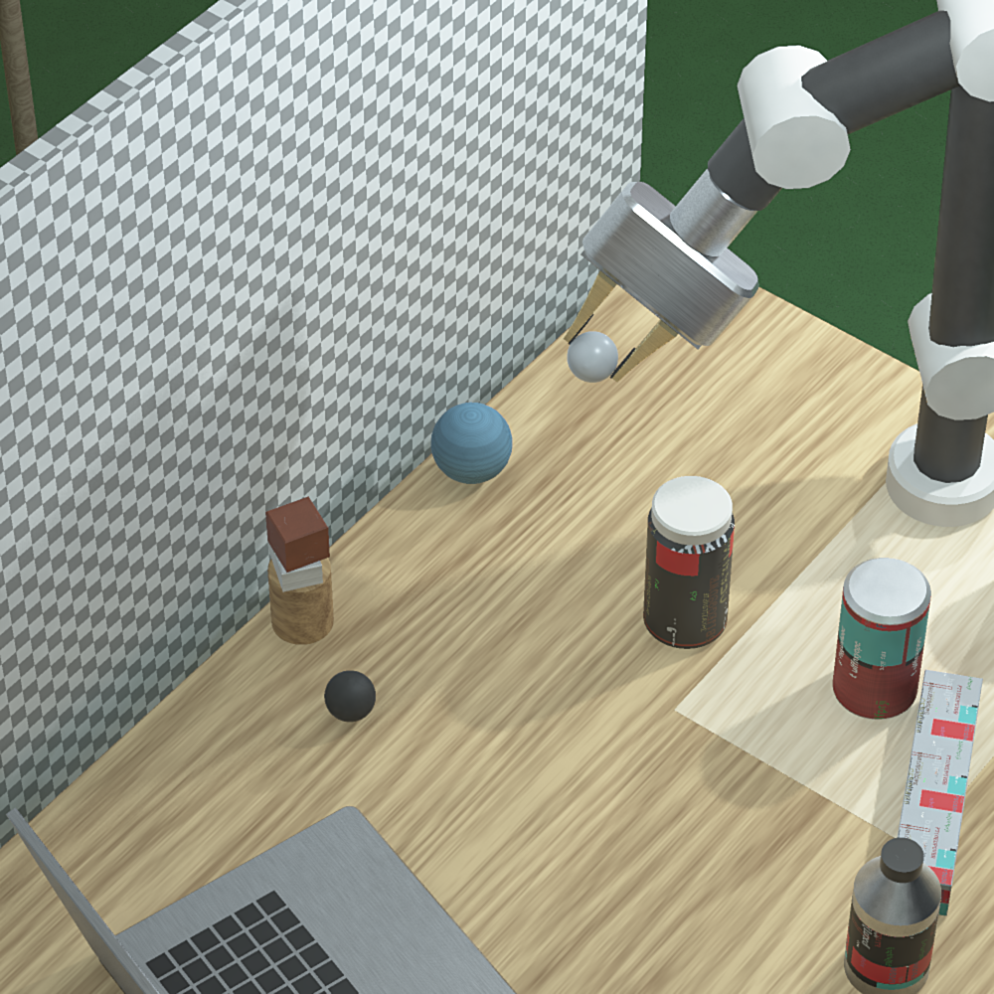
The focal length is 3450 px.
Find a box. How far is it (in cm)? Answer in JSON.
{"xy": [940, 771], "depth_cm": 257.4}
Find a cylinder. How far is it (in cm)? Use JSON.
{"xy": [301, 608], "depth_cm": 267.4}
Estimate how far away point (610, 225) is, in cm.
259.2
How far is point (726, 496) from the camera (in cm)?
262.6
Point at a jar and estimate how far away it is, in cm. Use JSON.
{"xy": [688, 563], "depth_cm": 262.2}
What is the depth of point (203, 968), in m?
2.487
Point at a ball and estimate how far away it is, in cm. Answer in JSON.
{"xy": [592, 357], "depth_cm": 264.8}
